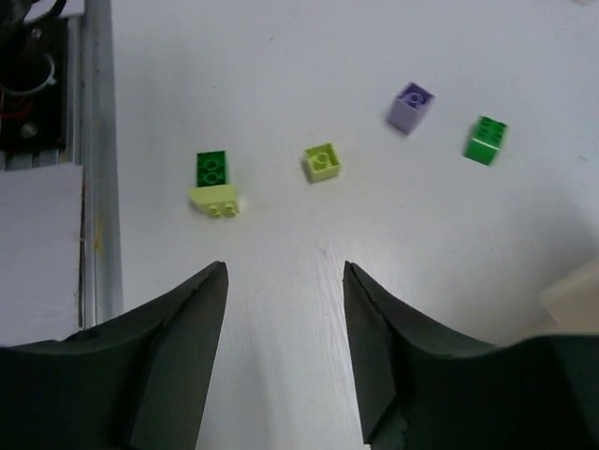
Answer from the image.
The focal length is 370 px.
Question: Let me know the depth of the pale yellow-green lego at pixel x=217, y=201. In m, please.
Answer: Depth: 0.370 metres.

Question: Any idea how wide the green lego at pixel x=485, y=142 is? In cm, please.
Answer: That'd be about 3.3 centimetres.

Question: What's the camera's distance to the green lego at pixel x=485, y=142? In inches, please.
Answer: Close to 16.0 inches.

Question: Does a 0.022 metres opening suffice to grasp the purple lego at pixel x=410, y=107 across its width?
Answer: nope

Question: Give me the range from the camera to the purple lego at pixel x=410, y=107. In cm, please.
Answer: About 39.5 centimetres from the camera.

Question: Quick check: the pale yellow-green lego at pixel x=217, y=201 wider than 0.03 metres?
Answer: yep

